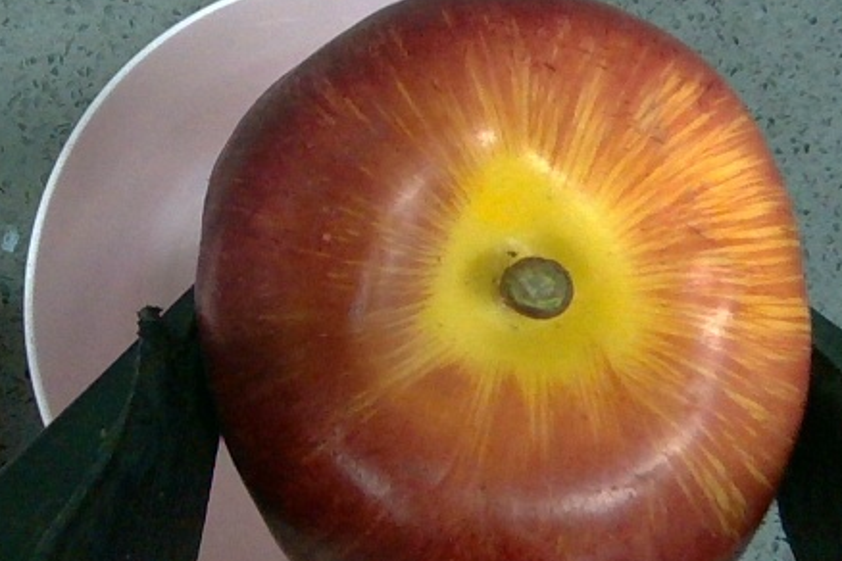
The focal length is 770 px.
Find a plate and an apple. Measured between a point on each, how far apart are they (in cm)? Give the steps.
Plate: pixel (116, 227), depth: about 14.5 cm
Apple: pixel (506, 323), depth: about 7.6 cm
Gap across the image: about 6.5 cm
Depth gap = 14.5 - 7.6 = 6.9 cm
Total distance = sqrt(gap across the image^2 + depth gap^2) = sqrt(6.5^2 + 6.9^2) = 9.5 cm
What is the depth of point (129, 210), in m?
0.15
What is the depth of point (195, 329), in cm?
8.7
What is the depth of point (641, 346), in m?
0.07
